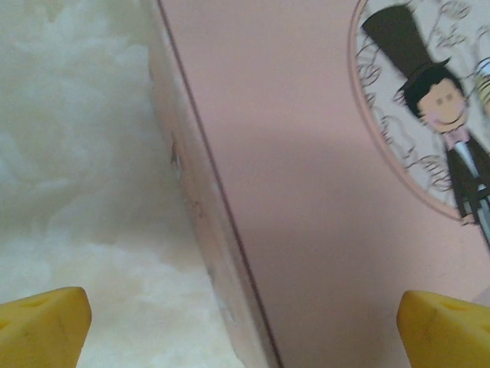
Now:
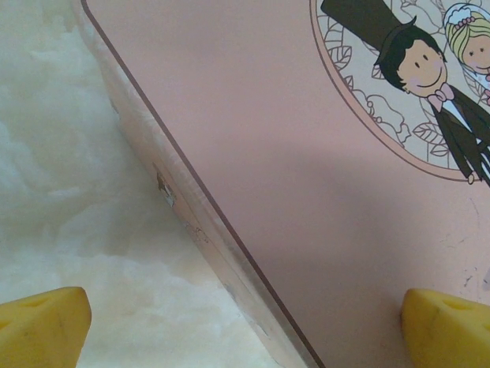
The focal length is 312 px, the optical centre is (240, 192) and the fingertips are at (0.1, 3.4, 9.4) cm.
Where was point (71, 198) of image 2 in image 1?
[59, 189]
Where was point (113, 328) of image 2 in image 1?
[105, 315]
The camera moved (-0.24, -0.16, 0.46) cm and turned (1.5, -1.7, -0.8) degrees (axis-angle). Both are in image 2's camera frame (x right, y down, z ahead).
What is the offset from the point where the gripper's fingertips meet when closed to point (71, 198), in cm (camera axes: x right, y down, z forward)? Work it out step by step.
Match in image 1: (59, 189)
Lens distortion: small
Without the rotation = (59, 189) rotated by (-1.5, 1.7, 0.8) degrees = (71, 195)
Disparity in y = 195 - 198 = -3 px, too small to triangulate
Depth by eye ≈ 15.5 cm
Right of the camera = (x - centre x) · depth / focal length = (71 - 240) · 15.5 / 312 = -8.4 cm
Down from the camera = (y - centre y) · depth / focal length = (198 - 192) · 15.5 / 312 = 0.3 cm
Offset = (right, down, depth) - fingertips = (-8.4, 0.3, 15.5) - (0.1, 3.4, 9.4) = (-8.5, -3.1, 6.1) cm
If I closed now, would that point be between the fingertips? no
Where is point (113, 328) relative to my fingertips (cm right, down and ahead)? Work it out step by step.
Match in image 1: (105, 315)
Lens distortion: small
Without the rotation = (105, 315) rotated by (-1.5, 1.7, 0.8) degrees = (113, 321)
Disparity in y = 321 - 328 = -7 px, too small to triangulate
Depth by eye ≈ 14.8 cm
Right of the camera ≈ -6.1 cm
Down from the camera ≈ 6.6 cm
Offset = (right, down, depth) - fingertips = (-6.1, 6.6, 14.8) - (0.1, 3.4, 9.4) = (-6.2, 3.2, 5.4) cm
If I closed now, would that point be between the fingertips? no
